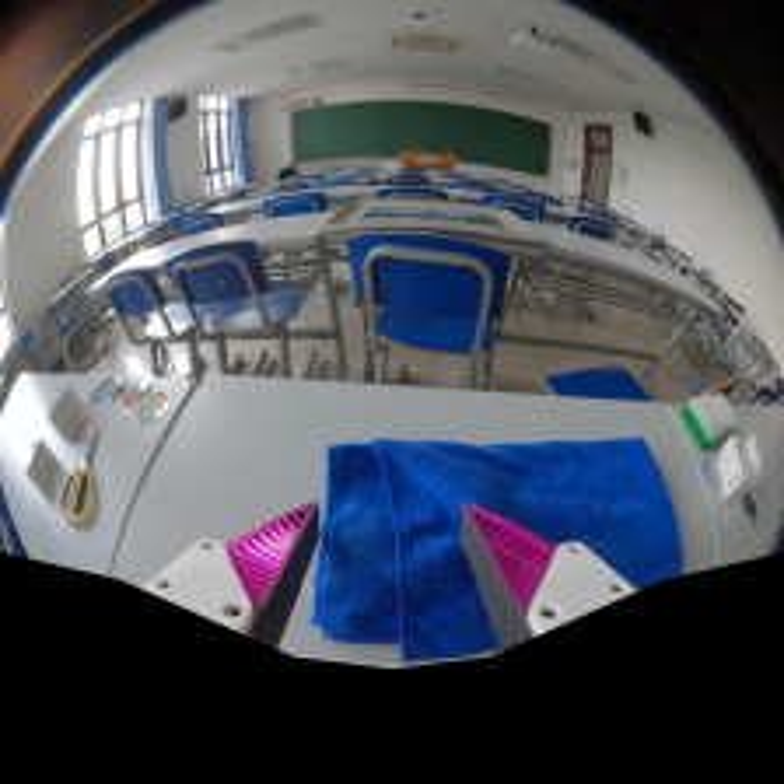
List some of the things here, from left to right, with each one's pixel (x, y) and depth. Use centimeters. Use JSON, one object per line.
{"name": "blue chair", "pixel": [229, 278], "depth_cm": 79.3}
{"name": "blue chair", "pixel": [309, 201], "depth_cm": 146.9}
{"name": "blue towel", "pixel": [393, 568], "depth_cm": 17.0}
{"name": "blue chair", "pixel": [442, 295], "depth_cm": 71.1}
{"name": "blue chair", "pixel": [530, 211], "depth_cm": 139.5}
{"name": "blue chair", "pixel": [582, 225], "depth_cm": 135.8}
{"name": "blue chair", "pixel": [600, 383], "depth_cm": 81.9}

